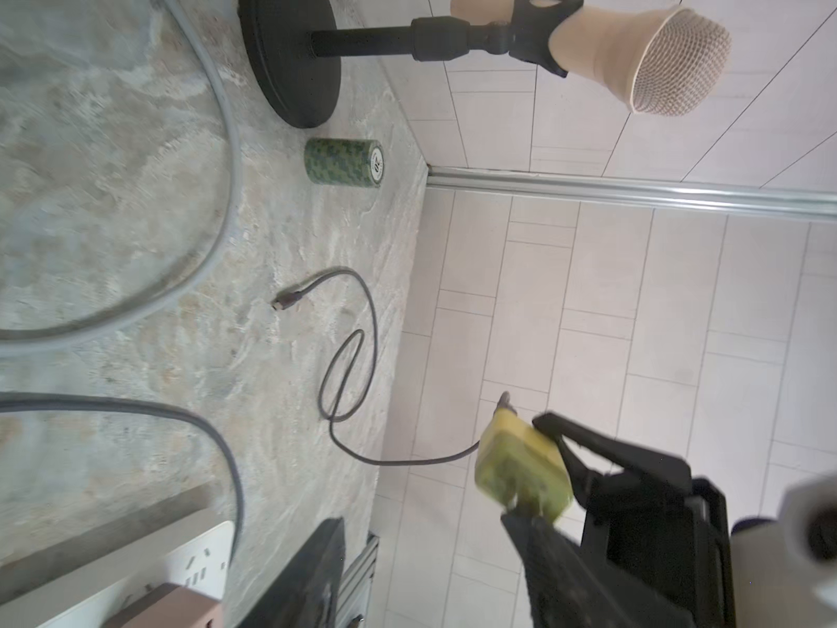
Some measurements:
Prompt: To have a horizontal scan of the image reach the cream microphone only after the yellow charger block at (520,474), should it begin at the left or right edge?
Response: Left.

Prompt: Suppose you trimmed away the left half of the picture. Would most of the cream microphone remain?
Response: Yes.

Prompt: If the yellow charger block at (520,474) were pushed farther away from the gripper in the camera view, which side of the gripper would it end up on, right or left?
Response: Right.

